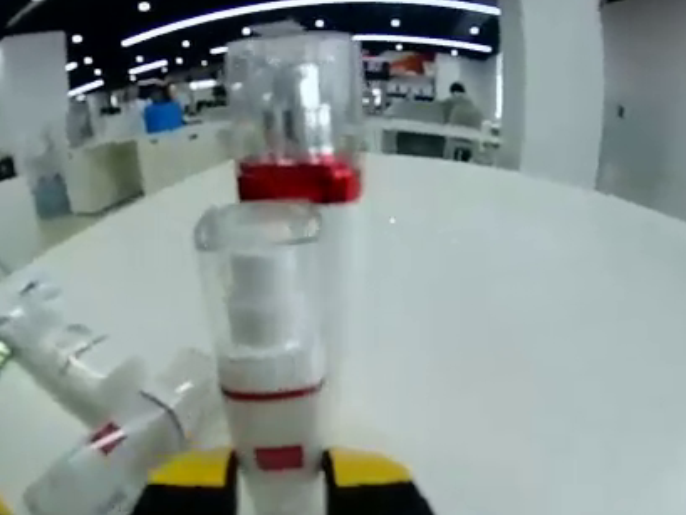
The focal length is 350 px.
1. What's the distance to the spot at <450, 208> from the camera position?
Around 52 centimeters.
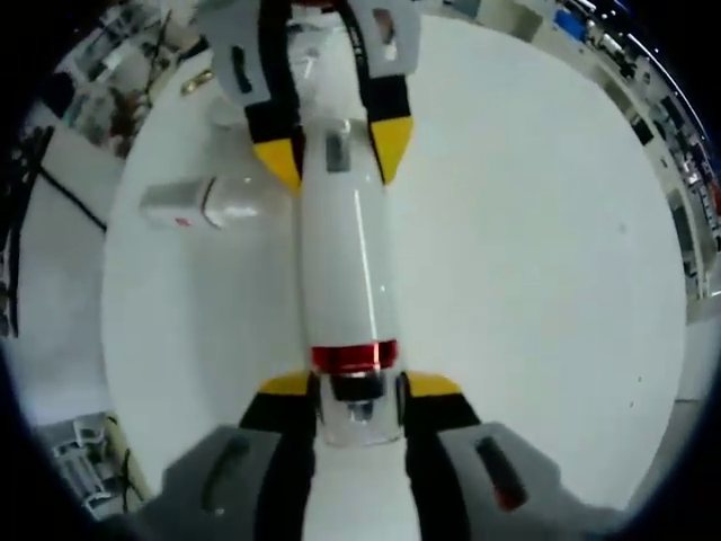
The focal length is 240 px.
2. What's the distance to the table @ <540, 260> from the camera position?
Around 14 centimeters.
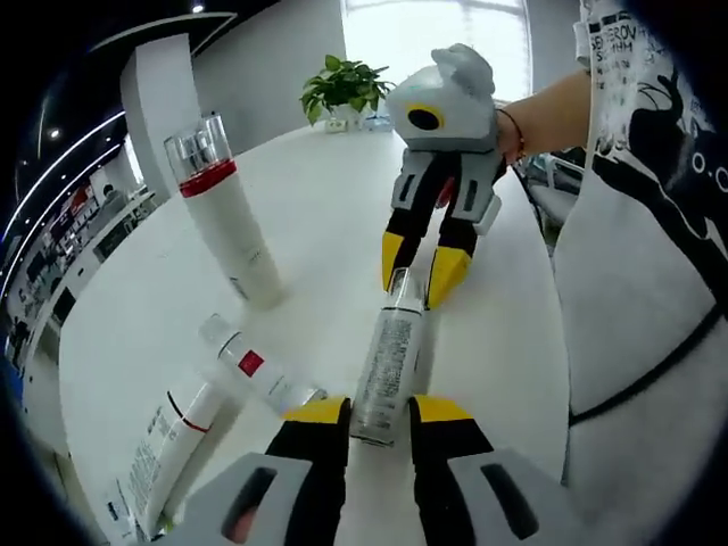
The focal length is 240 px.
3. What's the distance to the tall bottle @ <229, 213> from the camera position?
Around 14 centimeters.
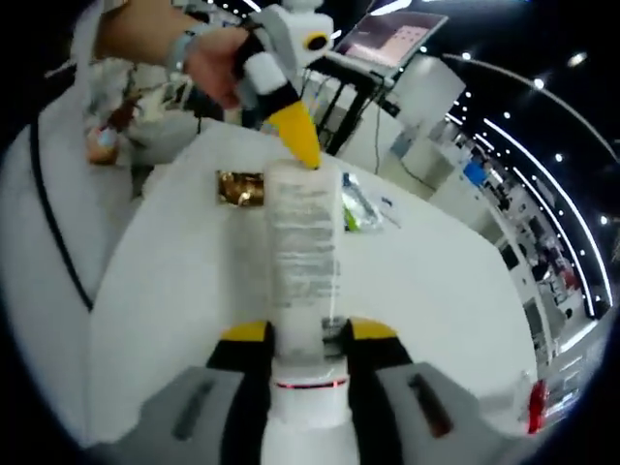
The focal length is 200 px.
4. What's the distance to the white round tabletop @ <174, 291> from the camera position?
Around 12 centimeters.
